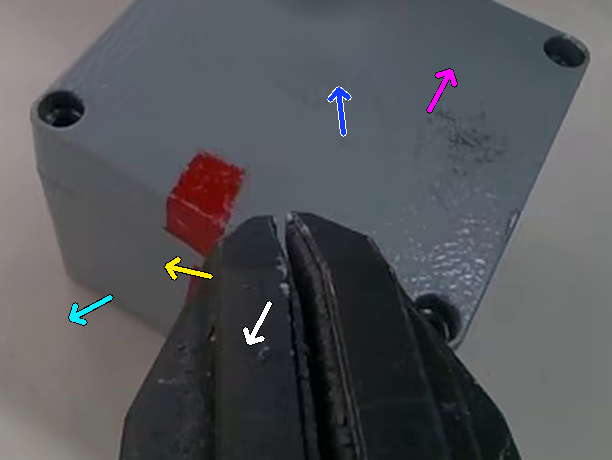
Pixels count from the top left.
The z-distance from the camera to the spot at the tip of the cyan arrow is 16.1 centimeters.
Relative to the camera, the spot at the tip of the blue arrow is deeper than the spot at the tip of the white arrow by 6.8 centimeters.
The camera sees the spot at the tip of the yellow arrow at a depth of 13.9 centimeters.
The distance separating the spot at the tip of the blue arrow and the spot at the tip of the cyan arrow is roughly 7.3 centimeters.
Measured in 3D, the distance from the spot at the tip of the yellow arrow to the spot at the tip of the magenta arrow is 6.1 centimeters.
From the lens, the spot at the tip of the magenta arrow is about 14.3 centimeters away.
